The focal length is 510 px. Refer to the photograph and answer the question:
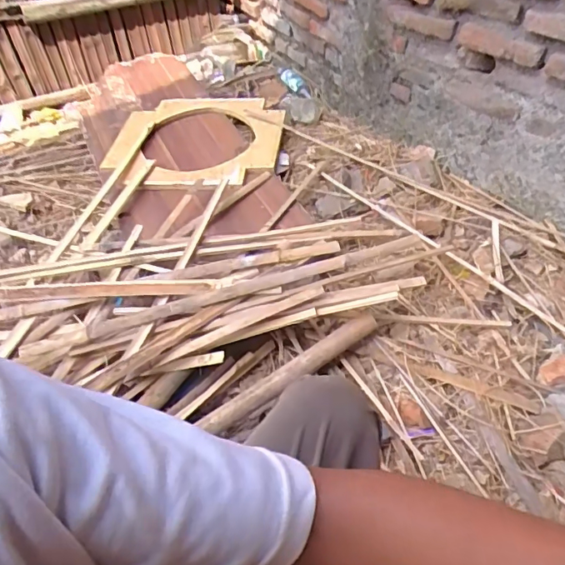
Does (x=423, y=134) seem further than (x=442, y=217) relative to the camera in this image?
Yes

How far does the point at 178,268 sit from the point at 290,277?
0.798 ft

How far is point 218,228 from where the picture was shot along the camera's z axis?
1.28 metres

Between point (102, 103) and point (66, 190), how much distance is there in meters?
0.47

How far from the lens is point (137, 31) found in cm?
193.6

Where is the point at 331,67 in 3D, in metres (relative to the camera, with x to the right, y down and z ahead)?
(0.161, -0.711, 1.683)

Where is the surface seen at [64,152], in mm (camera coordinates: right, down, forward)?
(-686, -411, 1606)

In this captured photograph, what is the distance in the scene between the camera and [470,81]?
1.30 m

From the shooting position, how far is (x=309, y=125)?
1.60 meters

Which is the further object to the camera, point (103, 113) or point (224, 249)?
point (103, 113)

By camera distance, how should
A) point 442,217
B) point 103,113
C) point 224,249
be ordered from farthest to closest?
point 103,113, point 442,217, point 224,249

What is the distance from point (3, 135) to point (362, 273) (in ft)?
4.51

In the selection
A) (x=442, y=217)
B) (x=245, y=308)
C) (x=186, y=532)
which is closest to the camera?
(x=186, y=532)

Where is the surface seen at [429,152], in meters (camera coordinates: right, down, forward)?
(0.414, -0.365, 1.436)

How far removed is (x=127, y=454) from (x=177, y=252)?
895mm

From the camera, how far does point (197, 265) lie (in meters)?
1.07

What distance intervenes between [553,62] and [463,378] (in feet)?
2.33

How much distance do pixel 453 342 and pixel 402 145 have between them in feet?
2.22

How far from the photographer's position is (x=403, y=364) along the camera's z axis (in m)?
1.00

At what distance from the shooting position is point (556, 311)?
1088 millimetres

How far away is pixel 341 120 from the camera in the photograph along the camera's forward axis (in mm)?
1597

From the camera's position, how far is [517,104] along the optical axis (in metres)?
1.22
